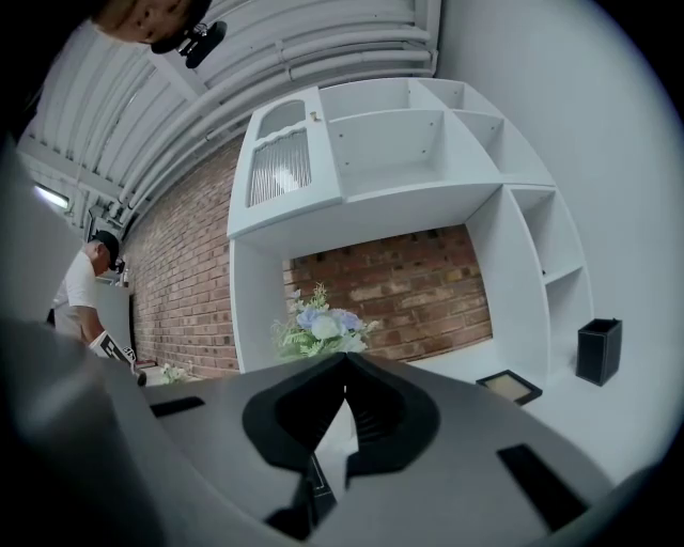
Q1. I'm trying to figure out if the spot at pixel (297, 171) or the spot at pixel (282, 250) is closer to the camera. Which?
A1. The spot at pixel (297, 171)

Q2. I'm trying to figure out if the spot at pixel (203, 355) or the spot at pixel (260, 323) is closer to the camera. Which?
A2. The spot at pixel (260, 323)

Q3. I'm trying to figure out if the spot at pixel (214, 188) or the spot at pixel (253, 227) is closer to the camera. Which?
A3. The spot at pixel (253, 227)

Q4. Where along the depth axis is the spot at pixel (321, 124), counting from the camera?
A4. 14.1 in

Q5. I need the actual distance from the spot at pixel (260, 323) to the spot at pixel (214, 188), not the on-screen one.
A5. 44.1 in

